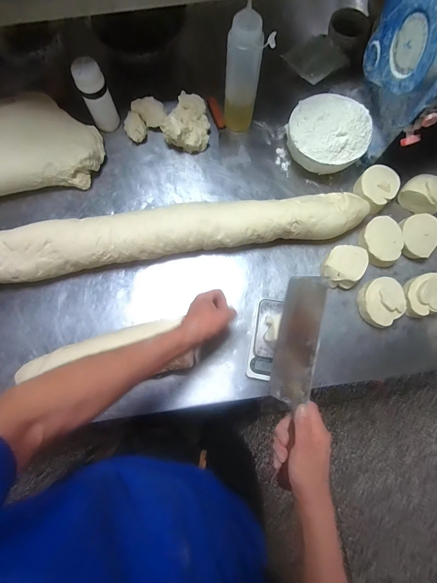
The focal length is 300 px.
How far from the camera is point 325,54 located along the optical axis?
0.848 metres

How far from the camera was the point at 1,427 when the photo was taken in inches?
11.52

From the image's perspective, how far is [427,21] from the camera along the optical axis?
1.609 feet

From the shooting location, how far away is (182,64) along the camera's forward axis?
2.718 ft

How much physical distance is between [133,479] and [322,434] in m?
0.268

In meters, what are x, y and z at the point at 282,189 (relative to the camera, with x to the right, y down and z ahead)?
(0.163, -0.256, 0.749)

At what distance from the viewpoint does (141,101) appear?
766 millimetres

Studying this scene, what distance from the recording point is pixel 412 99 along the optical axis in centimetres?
59.1

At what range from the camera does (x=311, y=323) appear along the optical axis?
470mm

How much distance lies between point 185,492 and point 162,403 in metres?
0.257

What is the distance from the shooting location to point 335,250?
66.9 centimetres

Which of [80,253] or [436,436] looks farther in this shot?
[436,436]

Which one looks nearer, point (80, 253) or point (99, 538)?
point (99, 538)

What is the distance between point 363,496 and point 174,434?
117.5 centimetres

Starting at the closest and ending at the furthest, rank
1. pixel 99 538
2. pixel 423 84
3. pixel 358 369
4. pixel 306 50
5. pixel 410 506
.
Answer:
pixel 99 538, pixel 423 84, pixel 358 369, pixel 306 50, pixel 410 506

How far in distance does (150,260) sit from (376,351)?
1.844 ft

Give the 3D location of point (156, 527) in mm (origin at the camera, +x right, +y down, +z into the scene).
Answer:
(-63, 238, 300)

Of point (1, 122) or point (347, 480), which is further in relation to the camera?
point (347, 480)

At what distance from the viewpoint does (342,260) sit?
660 mm

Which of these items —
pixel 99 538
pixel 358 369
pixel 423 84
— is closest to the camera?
pixel 99 538

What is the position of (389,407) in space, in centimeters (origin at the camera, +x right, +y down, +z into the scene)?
(83.4, 56.4, 144.4)

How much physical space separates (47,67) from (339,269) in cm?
91.8

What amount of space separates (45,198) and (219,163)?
1.467ft
